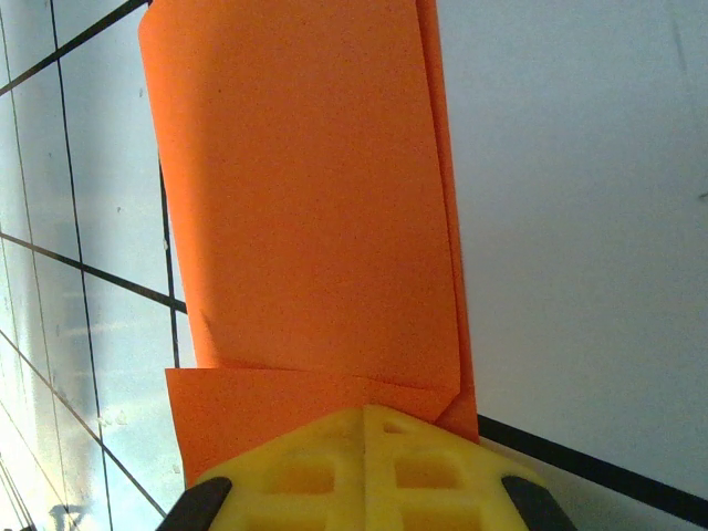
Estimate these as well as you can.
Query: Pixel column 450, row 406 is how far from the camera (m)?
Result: Roughly 0.079 meters.
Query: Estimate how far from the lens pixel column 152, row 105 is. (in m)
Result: I'd say 0.140 meters.
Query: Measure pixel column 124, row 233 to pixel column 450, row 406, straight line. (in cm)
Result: Best guess: 15.1 centimeters.
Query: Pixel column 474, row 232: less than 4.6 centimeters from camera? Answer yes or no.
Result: No.
